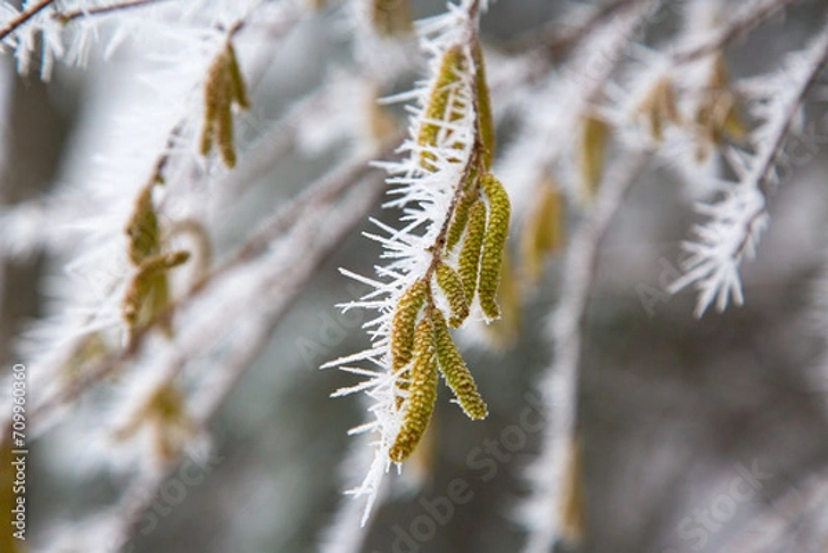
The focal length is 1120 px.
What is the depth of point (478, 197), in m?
0.188
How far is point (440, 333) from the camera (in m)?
0.174
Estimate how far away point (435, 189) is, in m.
0.186
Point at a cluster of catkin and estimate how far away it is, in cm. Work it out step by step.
Position in the image: (451, 254)
Edges: (406, 457), (476, 47)
Span in pixels = √((476 - 406)² + (457 - 47)²) = 416 px
Physical span ≈ 6.7 cm
Depth = focal length · physical span / span in pixels = 1120 · 6.7 / 416 = 18.0 cm
